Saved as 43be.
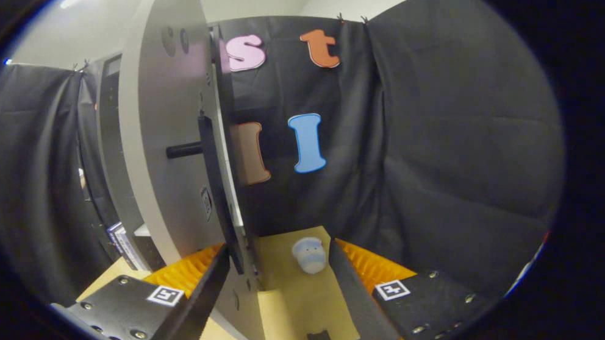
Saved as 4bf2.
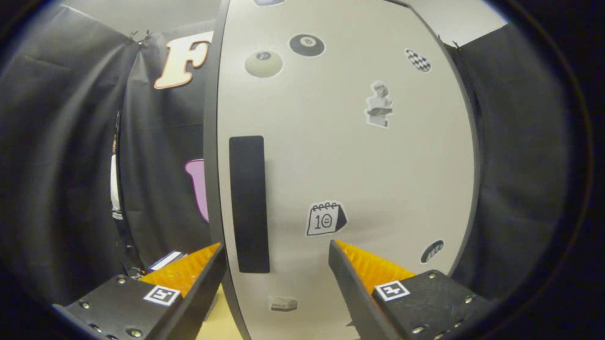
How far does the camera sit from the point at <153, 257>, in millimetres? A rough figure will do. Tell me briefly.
Maybe 578 mm.
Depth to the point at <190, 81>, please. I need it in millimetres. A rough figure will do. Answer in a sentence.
It's 584 mm away.
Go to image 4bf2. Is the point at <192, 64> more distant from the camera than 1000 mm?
no
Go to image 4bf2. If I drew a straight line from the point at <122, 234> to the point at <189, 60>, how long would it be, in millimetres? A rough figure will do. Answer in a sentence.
They're about 858 mm apart.
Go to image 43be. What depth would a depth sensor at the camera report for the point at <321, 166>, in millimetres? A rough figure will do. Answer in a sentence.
The point at <321, 166> sits about 904 mm away.
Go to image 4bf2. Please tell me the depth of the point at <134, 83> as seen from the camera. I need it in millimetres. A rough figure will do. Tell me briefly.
Approximately 539 mm.
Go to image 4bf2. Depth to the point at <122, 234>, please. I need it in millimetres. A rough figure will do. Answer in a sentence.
It's about 528 mm away.
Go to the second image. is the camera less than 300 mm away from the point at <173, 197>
no
